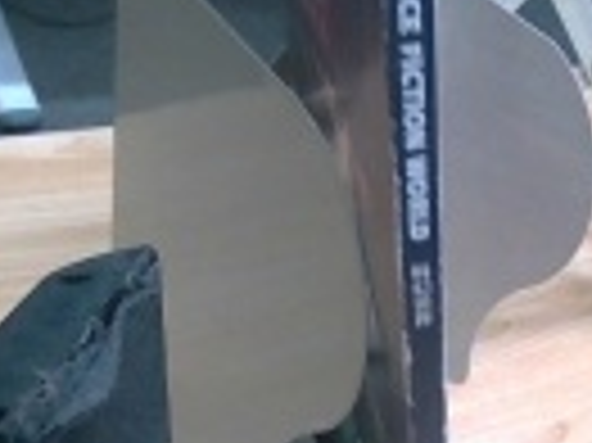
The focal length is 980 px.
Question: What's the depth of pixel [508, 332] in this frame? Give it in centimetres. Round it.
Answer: 41cm

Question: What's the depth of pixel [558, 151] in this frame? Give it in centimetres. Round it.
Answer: 28cm

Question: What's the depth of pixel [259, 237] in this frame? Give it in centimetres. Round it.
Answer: 22cm

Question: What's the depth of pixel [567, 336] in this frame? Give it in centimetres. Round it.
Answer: 41cm

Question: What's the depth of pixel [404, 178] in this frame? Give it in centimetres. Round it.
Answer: 13cm

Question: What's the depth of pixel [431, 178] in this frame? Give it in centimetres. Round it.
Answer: 13cm

